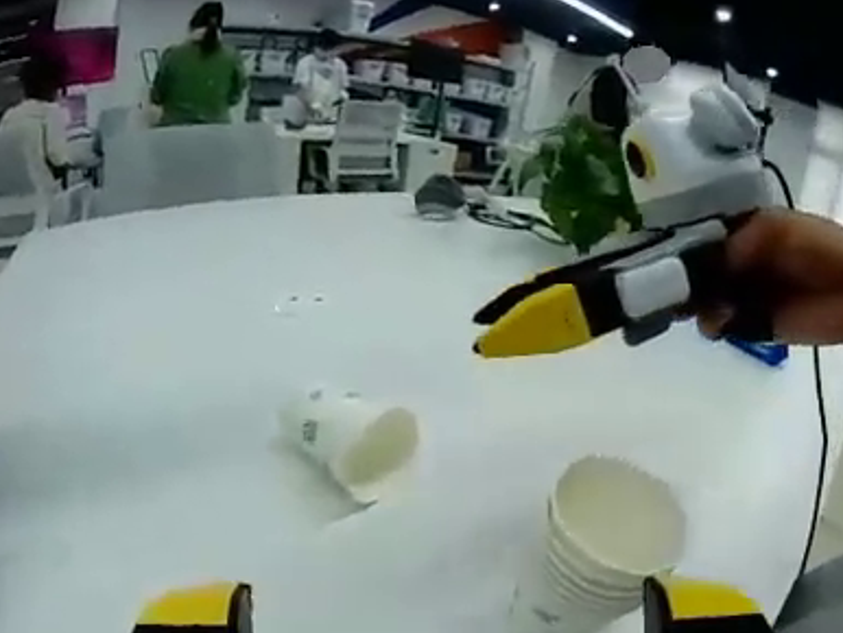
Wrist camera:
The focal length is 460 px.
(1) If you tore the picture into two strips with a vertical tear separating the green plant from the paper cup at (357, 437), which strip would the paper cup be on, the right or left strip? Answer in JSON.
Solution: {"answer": "left"}
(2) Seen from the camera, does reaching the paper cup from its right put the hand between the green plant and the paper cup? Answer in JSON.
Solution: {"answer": "yes"}
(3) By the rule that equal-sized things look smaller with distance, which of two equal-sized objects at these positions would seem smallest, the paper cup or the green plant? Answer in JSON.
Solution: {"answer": "the green plant"}
